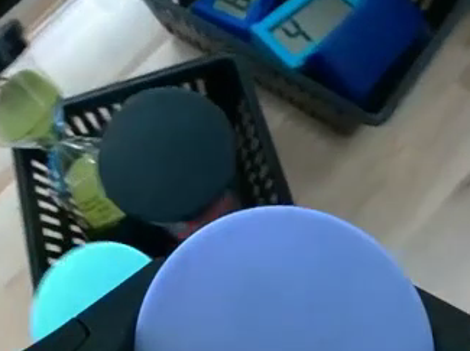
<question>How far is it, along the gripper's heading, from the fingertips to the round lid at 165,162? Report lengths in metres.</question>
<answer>That'd be 0.050 m.</answer>
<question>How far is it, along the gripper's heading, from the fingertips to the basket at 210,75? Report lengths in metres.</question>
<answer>That'd be 0.131 m.</answer>
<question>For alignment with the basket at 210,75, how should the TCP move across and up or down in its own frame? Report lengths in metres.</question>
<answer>It's 0.013 m to the left and 0.039 m up.</answer>
